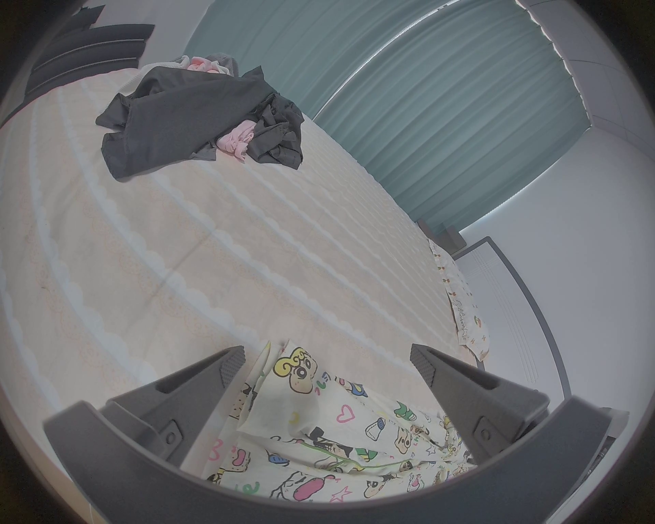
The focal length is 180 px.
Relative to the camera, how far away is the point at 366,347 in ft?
0.821

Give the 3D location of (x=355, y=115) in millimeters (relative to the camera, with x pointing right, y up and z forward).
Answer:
(220, 1109, 1097)

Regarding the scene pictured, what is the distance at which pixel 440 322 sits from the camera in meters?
0.541

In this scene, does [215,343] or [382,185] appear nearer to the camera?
[215,343]

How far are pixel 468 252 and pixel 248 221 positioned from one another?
1699 mm

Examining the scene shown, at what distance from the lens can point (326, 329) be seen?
8.71 inches

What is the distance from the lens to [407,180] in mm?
1354

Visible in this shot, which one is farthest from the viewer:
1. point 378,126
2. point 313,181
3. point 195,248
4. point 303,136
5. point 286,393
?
point 378,126

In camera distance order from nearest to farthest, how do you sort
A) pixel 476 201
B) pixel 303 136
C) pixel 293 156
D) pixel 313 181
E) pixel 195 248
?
pixel 195 248 → pixel 293 156 → pixel 313 181 → pixel 303 136 → pixel 476 201

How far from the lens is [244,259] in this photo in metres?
0.195

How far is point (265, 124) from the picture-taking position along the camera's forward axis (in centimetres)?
31.0

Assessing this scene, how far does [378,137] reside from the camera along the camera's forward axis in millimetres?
1175

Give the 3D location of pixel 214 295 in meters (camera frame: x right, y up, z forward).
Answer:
(-0.109, -0.033, 0.153)

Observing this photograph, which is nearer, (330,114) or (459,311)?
(459,311)

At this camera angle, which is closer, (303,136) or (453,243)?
(303,136)

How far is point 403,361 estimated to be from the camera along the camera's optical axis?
29.1 centimetres

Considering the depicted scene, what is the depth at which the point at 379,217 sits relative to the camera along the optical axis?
65.3 cm

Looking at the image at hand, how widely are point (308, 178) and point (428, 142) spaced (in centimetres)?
131.3

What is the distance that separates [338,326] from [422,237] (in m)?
1.136

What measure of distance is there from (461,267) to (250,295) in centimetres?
160.7

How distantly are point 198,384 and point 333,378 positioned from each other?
15.0cm

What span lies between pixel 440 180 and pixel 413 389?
161.0 centimetres

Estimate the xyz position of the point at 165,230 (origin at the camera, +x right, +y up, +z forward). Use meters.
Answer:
(-0.168, 0.033, 0.144)
